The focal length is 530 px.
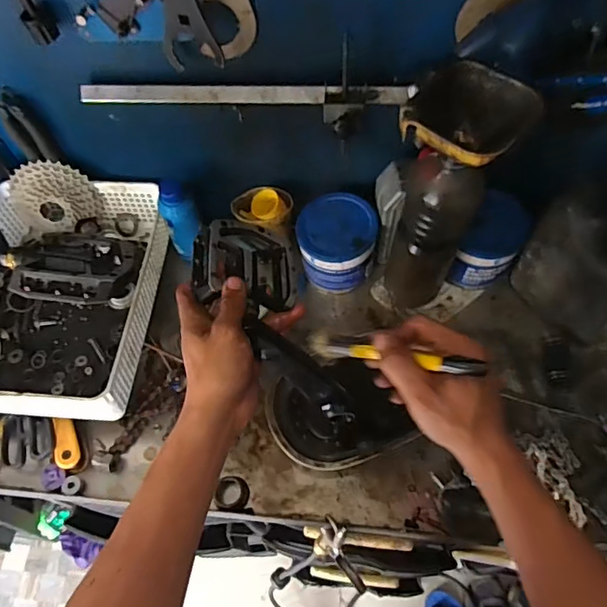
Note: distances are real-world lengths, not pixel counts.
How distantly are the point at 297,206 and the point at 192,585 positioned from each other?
1.106 meters

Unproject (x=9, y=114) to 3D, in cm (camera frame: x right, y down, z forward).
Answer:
(-36.2, -22.8, 64.0)

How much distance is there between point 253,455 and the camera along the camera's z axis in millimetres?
639

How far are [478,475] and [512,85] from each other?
33.5cm

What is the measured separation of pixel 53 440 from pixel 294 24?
56.4 centimetres

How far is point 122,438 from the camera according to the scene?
2.138ft

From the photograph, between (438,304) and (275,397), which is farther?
(438,304)

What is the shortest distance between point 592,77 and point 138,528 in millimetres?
555

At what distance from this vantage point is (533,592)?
393 millimetres

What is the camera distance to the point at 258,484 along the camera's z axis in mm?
622

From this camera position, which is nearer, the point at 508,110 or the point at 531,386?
the point at 508,110

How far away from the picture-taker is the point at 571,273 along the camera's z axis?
61.5 cm

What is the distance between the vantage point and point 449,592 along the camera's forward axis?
1271 millimetres

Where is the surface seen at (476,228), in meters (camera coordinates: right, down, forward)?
(0.217, -0.092, 0.687)

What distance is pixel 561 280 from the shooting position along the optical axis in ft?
2.082

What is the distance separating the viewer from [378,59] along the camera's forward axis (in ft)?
1.862

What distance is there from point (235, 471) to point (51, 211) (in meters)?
0.448

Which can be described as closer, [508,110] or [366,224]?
[508,110]

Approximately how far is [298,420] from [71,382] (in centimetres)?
29.5

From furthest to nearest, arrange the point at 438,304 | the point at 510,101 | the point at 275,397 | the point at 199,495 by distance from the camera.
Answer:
the point at 438,304, the point at 275,397, the point at 510,101, the point at 199,495

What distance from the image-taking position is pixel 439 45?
53.4 cm

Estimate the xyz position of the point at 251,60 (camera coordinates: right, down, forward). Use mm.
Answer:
(-59, -262, 584)

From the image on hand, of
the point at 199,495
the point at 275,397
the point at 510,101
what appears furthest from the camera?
the point at 275,397
